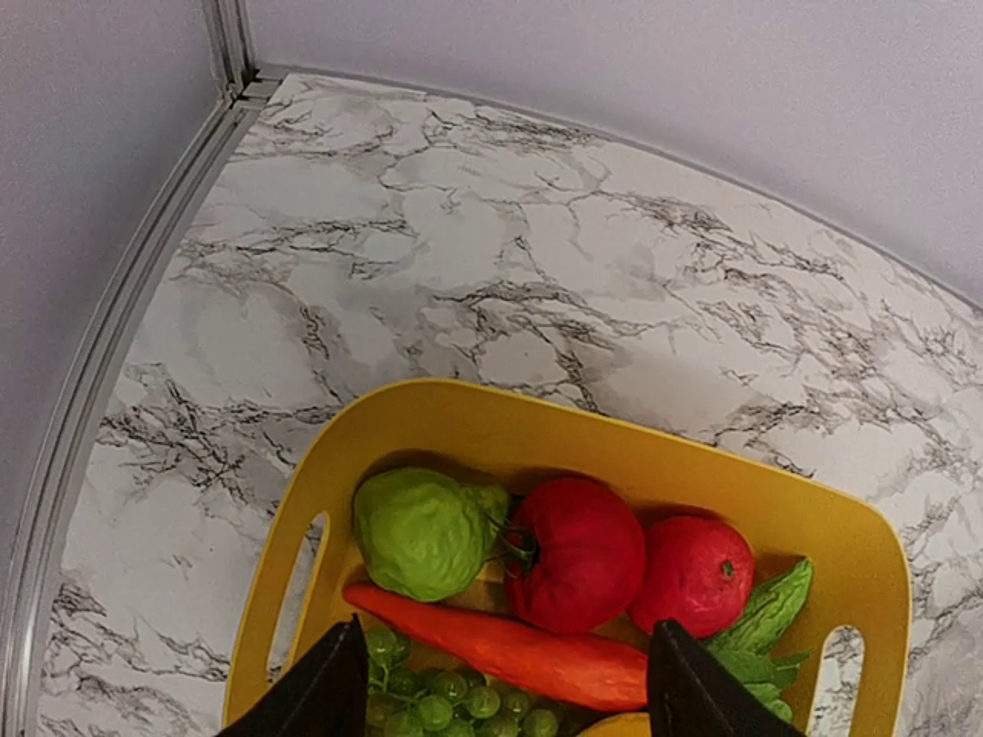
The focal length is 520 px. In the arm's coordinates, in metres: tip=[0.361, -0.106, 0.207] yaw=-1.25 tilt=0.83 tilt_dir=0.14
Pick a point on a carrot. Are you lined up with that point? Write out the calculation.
Carrot: pixel (592, 671)
Where the gripper would land if lowered straight down: (443, 603)
Error right in the image ≈ 0.074 m
Error up in the image ≈ -0.037 m
Image right, in the arm's axes = (cos(yaw), sin(yaw)) = (cos(-1.25), sin(-1.25)) = (0.315, -0.949)
Image up, in the arm's axes = (-sin(yaw), cos(yaw)) = (0.949, 0.315)
Move = error right * image right + error up * image up = 0.074 * (0.315, -0.949) + (-0.037) * (0.949, 0.315) = (-0.012, -0.082) m
Target = tip + move = (0.361, -0.106) + (-0.012, -0.082) = (0.349, -0.188) m
Distance to move = sqrt((-0.012)^2 + (-0.082)^2) = 0.083 m
Lined up (within 0.02 m)? 0.083 >= 0.02, so no
